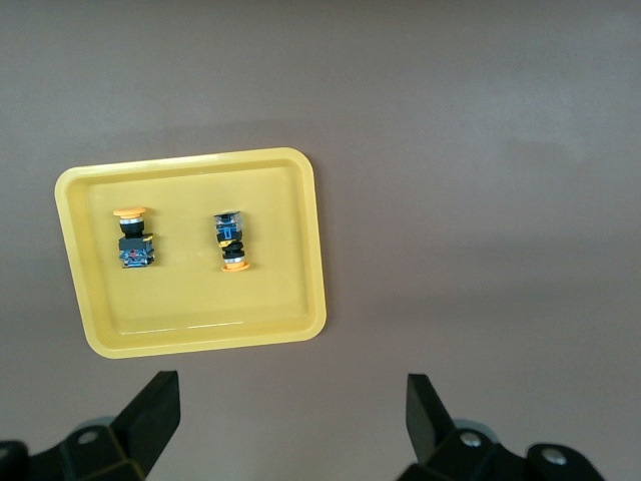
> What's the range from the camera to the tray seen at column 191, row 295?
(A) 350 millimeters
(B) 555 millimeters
(B)
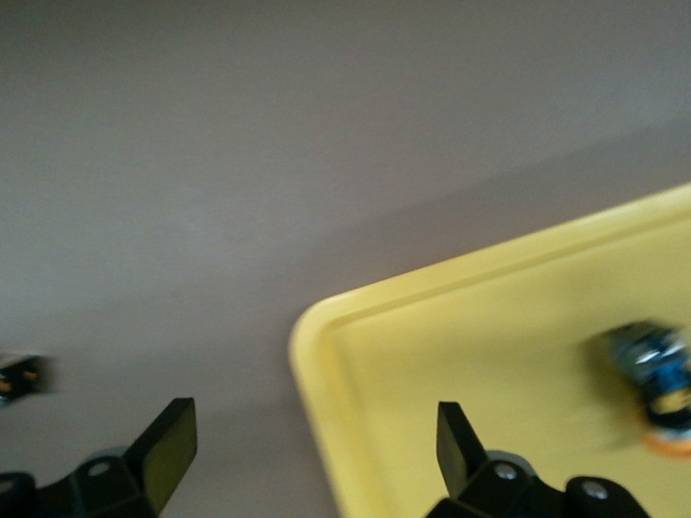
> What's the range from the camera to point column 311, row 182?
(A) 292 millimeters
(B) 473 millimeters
(A)
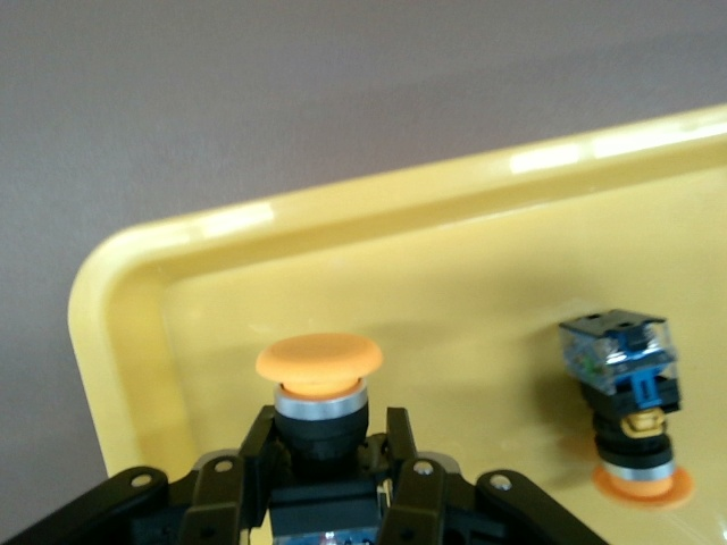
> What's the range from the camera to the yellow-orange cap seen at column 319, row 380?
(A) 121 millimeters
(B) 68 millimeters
(A)
